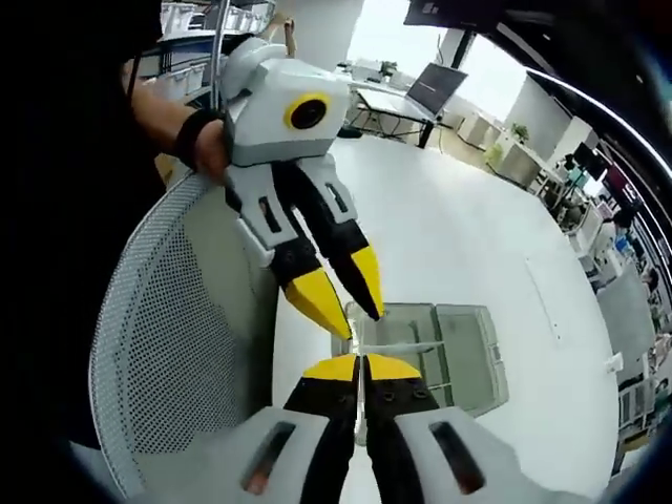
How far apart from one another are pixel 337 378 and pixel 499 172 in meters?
4.378

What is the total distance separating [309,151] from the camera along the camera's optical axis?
143 mm

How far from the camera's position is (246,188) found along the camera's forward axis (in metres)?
0.117

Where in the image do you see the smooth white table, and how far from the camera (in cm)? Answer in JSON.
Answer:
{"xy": [463, 240], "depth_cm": 44.8}

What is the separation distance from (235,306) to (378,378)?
0.712ft

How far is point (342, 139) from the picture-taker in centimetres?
62.4

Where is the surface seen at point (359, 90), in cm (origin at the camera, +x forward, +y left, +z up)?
(79.5, -2.6, 73.3)

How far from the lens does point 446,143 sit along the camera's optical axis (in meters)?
3.286

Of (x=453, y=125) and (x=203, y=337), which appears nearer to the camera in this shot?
(x=203, y=337)

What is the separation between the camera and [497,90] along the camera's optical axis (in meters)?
3.057

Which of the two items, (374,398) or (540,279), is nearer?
(374,398)

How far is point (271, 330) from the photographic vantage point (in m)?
0.270

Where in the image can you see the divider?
(358,342)

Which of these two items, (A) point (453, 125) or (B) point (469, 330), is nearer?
(B) point (469, 330)

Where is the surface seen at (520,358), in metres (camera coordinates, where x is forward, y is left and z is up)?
(0.290, -0.311, -0.195)

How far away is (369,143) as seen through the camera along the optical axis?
25.40 inches

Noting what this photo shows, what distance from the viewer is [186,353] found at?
0.490 ft

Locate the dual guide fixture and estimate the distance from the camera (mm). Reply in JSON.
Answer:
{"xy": [446, 348], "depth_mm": 254}

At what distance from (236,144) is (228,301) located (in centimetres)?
18.9

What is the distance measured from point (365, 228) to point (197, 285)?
29.1 centimetres
